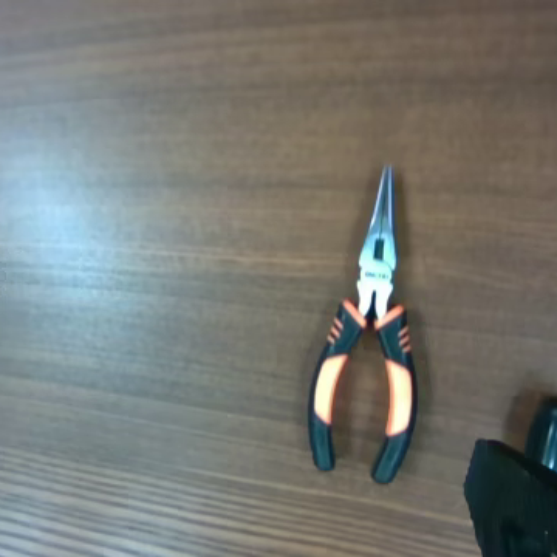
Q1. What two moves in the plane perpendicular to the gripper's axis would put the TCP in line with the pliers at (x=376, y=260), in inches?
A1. It's 3.2 inches to the right and 1.2 inches down in the gripper's frame.

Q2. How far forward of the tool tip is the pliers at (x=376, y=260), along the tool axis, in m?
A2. 0.173 metres more.

